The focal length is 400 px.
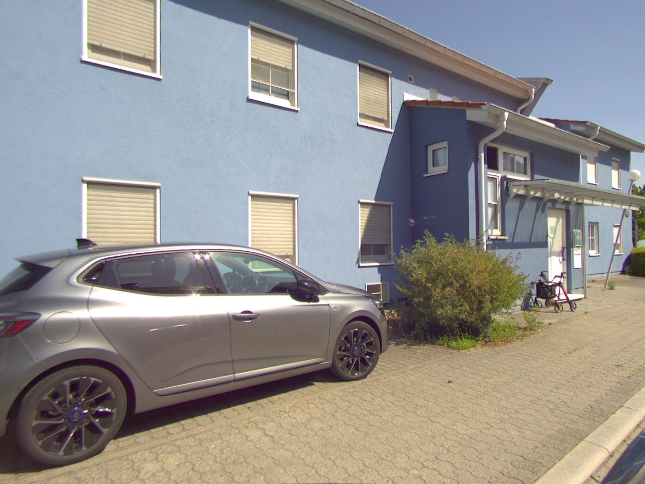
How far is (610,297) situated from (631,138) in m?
9.88

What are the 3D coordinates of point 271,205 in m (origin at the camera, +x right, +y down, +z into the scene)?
(-0.87, -0.61, 6.93)

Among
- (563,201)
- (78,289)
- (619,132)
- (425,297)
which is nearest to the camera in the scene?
(78,289)

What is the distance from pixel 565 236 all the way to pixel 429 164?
4510 millimetres

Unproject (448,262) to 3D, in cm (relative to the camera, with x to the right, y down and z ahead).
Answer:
(188, 30, 591)

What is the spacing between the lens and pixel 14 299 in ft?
9.05

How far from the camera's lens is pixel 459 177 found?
7.87 meters

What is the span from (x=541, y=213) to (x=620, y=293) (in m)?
4.39

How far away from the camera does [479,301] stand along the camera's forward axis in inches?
258

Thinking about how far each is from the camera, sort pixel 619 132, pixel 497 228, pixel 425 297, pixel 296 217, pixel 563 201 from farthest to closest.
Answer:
pixel 619 132
pixel 563 201
pixel 497 228
pixel 296 217
pixel 425 297

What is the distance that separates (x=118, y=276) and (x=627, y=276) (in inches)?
745

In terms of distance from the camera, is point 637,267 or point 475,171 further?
point 637,267

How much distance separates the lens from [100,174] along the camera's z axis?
5396mm

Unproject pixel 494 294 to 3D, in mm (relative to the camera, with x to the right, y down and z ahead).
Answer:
(2558, 749, 5911)

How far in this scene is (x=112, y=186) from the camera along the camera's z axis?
5524 mm

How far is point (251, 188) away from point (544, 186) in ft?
22.7

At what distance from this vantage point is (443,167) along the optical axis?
8276 millimetres

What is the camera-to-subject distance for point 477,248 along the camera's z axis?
263 inches

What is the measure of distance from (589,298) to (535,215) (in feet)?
9.72

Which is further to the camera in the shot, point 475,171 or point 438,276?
point 475,171

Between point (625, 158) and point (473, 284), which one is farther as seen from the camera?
point (625, 158)

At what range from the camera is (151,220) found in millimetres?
5819

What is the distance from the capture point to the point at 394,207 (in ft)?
28.2
